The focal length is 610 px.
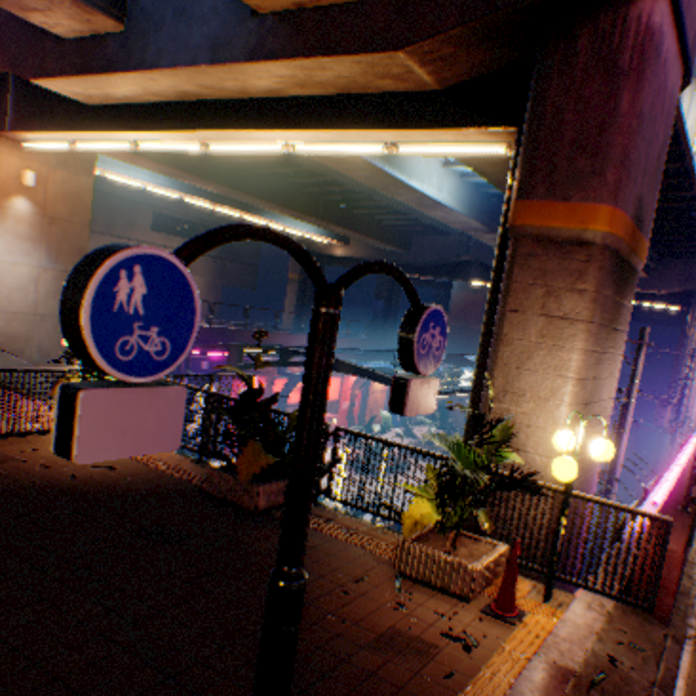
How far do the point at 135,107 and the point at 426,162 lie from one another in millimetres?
11317

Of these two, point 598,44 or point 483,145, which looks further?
point 483,145

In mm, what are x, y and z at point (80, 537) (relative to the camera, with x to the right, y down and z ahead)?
(-3049, 2210, 7185)

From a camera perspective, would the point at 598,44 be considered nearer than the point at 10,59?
Yes

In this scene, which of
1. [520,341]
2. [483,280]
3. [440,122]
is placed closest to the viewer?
[520,341]

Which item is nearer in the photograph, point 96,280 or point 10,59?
point 96,280

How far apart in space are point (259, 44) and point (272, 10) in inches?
22.5

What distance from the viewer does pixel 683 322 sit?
35.9m

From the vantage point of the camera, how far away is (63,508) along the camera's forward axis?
7.97m

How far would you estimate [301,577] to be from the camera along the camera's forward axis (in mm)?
3762

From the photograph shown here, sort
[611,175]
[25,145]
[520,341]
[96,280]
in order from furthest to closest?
[25,145], [520,341], [611,175], [96,280]

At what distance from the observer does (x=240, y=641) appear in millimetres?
5396

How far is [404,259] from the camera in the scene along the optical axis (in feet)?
149

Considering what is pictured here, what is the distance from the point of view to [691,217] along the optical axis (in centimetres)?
2645

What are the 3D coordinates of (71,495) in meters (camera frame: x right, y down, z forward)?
(-3.70, 2.03, 8.47)

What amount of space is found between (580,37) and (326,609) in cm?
782

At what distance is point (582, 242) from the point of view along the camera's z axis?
8.10 meters

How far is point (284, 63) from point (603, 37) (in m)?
5.01

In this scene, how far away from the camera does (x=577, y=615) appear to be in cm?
653

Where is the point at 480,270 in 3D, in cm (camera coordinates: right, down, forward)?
(968, -542, 4353)

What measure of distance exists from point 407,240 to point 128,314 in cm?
4321

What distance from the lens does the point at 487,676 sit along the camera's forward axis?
5250 millimetres

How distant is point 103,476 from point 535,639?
6.65m
